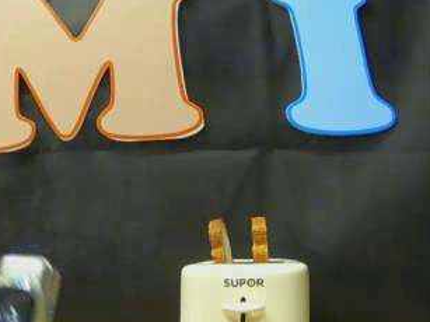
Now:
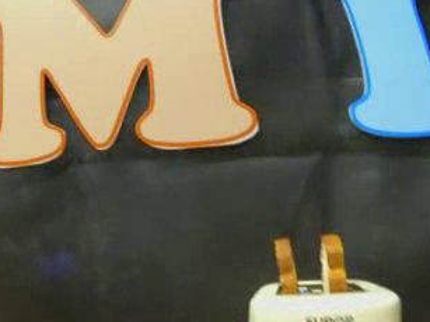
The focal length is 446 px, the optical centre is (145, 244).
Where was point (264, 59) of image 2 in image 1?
[213, 63]
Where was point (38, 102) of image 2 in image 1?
[12, 97]
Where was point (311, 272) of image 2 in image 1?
[243, 250]
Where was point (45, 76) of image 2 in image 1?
[19, 74]
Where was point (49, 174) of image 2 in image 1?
[19, 161]
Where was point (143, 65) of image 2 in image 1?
[106, 66]
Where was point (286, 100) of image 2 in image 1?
[231, 100]
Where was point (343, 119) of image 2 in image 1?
[281, 118]
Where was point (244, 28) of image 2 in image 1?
[198, 35]
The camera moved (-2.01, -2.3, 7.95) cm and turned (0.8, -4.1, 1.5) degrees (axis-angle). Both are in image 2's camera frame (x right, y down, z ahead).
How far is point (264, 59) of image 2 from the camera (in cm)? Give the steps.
In image 1: (213, 63)
Lens distortion: too large to triangulate
Depth by eye ≈ 53.0 cm
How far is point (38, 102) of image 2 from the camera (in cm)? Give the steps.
In image 1: (12, 97)
Lens distortion: too large to triangulate
Depth by eye ≈ 58.4 cm
